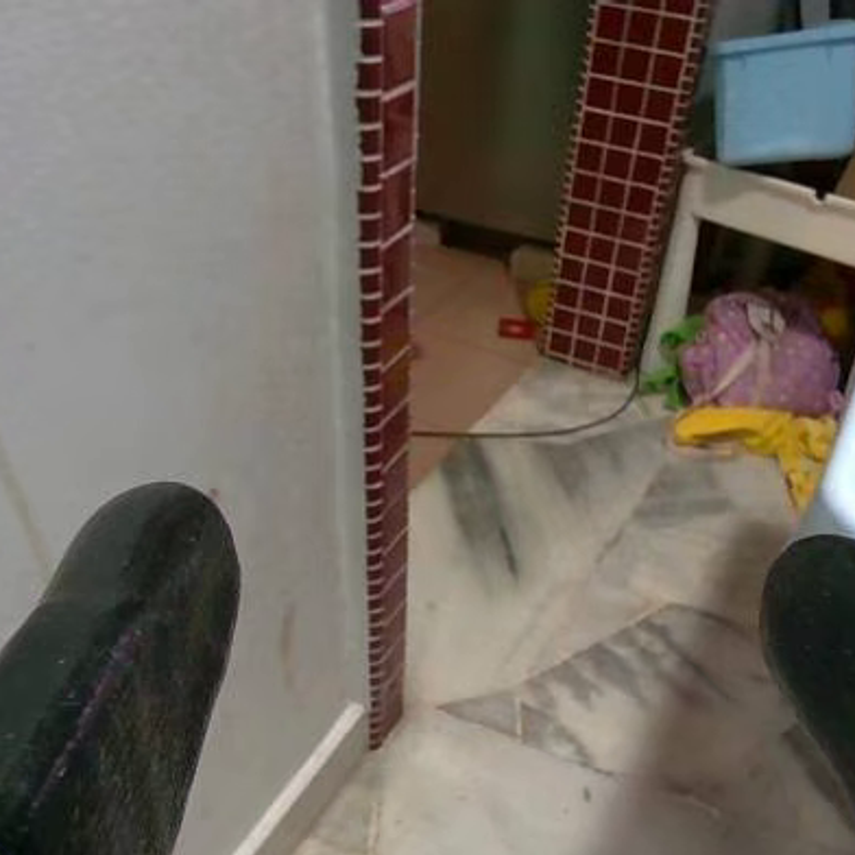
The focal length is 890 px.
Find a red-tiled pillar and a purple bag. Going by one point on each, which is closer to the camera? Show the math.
Red-tiled pillar: pixel (644, 42), depth ≈ 129.0 cm
Purple bag: pixel (760, 354), depth ≈ 145.2 cm
Compare the depths: 129.0 < 145.2
Closer: red-tiled pillar
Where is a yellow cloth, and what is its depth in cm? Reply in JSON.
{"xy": [799, 441], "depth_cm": 144.9}
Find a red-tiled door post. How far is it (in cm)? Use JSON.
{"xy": [387, 86], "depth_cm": 56.0}
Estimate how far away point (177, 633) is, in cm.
8.1
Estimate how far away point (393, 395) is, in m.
0.73
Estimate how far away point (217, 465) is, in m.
0.58
